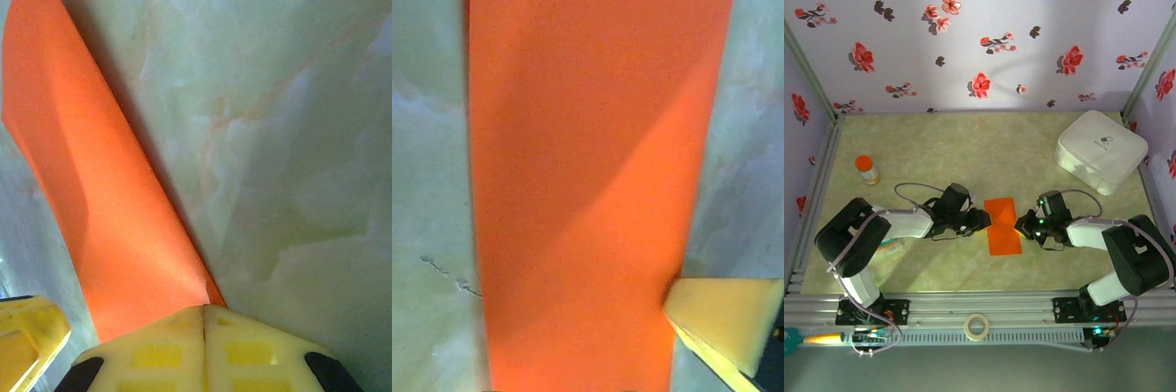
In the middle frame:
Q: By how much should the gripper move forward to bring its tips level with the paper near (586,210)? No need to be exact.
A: 0.04 m
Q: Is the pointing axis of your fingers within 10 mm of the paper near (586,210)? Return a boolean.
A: False
